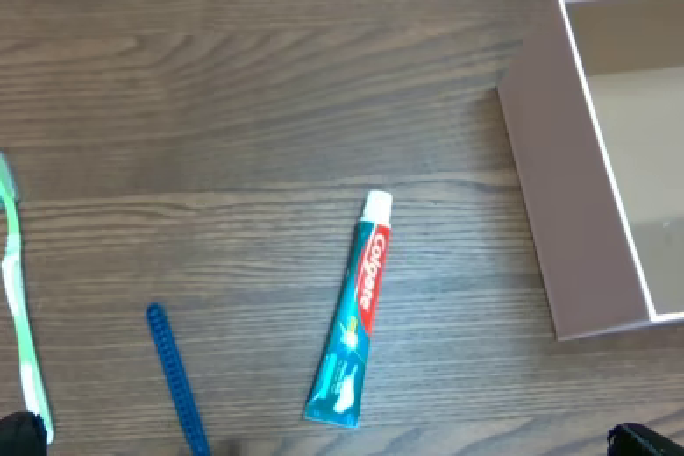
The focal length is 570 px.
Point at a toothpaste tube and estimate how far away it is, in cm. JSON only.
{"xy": [335, 395], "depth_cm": 33.8}
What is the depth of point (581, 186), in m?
0.309
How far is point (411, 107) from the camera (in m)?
0.404
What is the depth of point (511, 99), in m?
0.385
